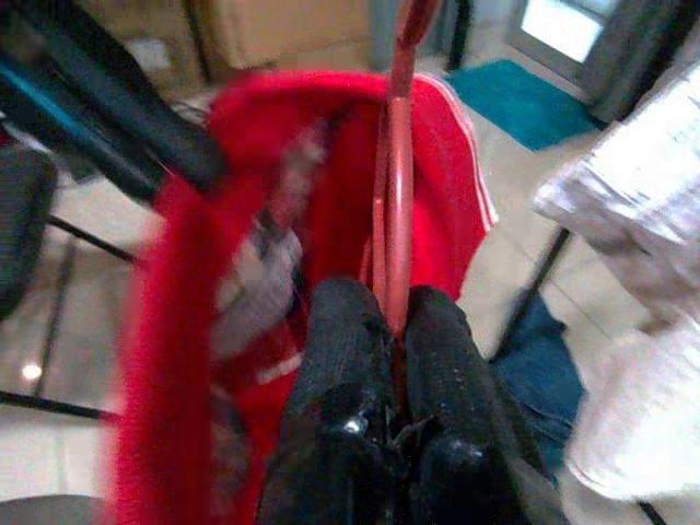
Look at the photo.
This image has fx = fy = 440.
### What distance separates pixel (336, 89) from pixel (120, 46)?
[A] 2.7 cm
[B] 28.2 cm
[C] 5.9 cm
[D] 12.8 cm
C

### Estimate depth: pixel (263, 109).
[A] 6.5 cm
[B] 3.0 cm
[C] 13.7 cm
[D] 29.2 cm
C

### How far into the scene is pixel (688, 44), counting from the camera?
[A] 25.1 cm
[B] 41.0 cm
B

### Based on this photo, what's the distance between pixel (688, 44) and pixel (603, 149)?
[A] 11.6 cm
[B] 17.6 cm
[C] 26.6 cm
B

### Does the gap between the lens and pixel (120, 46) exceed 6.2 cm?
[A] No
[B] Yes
B

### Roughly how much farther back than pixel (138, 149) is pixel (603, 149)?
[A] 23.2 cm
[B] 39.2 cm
A

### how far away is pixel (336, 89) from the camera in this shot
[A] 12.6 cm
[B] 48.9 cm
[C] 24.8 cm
A

